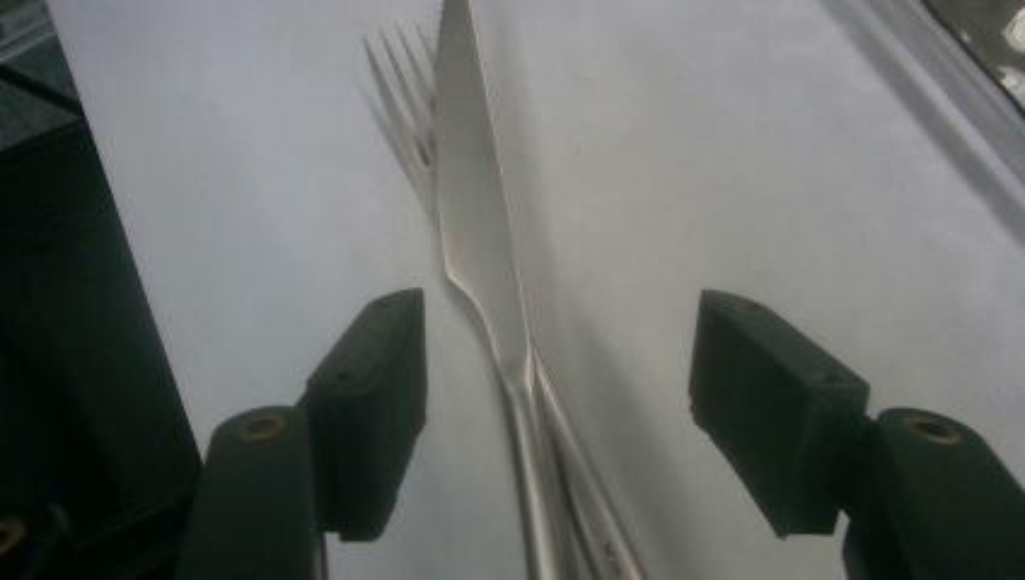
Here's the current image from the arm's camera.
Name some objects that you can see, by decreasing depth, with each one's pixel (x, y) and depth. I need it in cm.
1. silver metal fork: [404, 85]; 17.5 cm
2. silver table knife: [472, 209]; 14.7 cm

